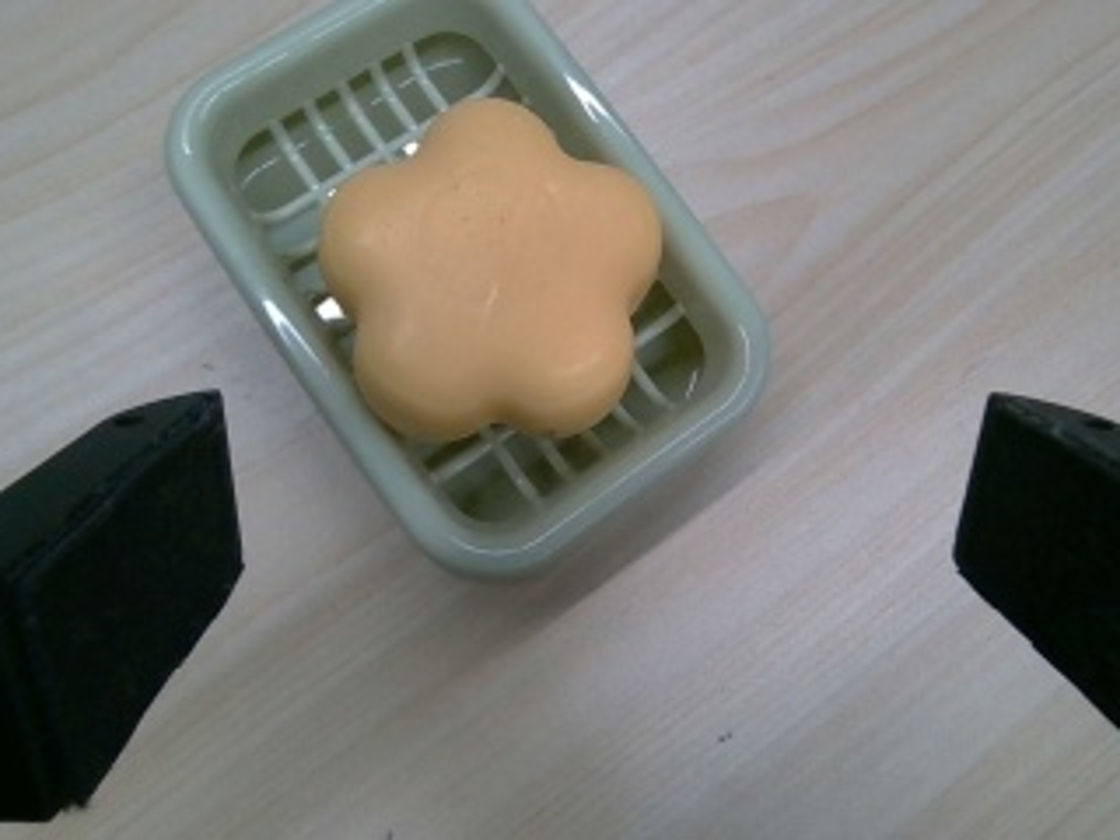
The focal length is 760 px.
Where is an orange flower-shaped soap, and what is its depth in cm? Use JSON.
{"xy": [488, 267], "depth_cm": 13.3}
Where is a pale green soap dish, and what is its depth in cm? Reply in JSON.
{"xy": [719, 334], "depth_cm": 15.5}
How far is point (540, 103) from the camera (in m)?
0.171
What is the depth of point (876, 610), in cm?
18.0
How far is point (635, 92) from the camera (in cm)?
19.7
